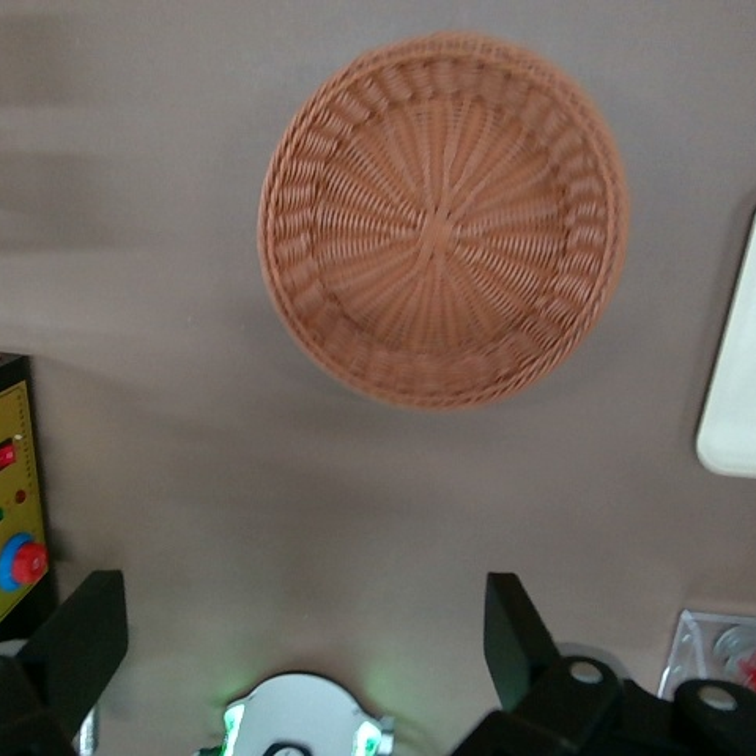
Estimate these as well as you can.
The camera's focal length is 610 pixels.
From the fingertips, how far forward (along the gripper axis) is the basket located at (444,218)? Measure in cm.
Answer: 38.9 cm
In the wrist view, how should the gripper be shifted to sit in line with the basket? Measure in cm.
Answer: right: 9.1 cm / up: 13.4 cm
